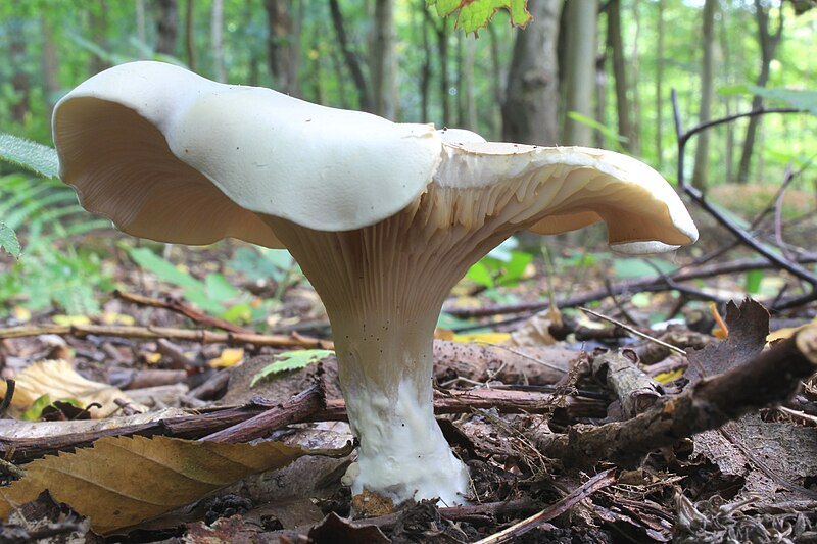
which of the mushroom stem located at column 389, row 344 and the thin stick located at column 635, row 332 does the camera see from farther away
It would be the thin stick.
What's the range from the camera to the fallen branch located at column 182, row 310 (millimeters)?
Somewhere near 311 mm.
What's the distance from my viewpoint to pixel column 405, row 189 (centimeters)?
The depth is 15.6 cm.
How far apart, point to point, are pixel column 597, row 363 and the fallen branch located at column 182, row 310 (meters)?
Somewhere around 0.162 m.
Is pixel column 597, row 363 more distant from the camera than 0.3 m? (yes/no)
No.
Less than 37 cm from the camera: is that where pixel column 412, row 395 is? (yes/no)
Yes.
